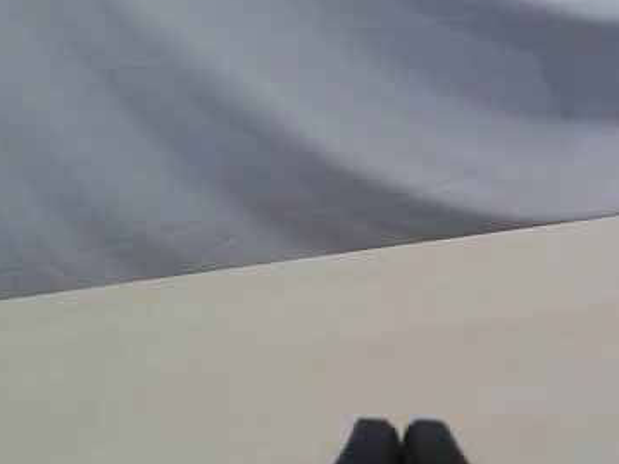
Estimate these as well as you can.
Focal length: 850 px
The surface at column 502, row 459 is how far from the camera? Answer in a sentence. Its depth is about 45.0 cm.
Is it more than 26 cm from the camera to the surface at column 257, row 445? yes
How far does the camera sit from the surface at column 249, row 438? Tell me briefly. Around 50.7 cm.
Give me the depth of the surface at column 387, row 388. Tell me briefly. Estimated at 53.2 cm.
